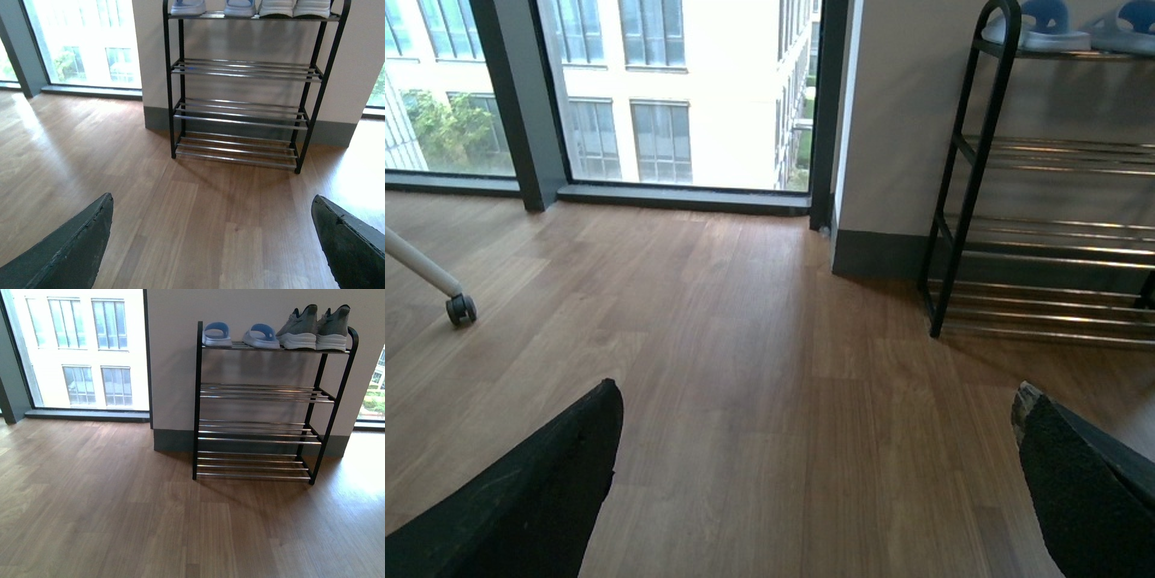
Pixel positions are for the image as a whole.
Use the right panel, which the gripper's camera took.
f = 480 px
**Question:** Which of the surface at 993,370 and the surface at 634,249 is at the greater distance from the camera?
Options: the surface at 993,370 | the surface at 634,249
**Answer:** the surface at 634,249

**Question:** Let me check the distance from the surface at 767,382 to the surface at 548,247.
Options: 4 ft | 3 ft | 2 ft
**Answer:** 3 ft

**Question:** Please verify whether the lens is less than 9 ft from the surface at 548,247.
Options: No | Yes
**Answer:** Yes

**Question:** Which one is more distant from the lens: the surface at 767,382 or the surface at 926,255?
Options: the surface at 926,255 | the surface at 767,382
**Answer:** the surface at 926,255

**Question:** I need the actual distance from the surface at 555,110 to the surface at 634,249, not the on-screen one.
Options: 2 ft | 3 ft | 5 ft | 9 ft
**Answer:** 2 ft

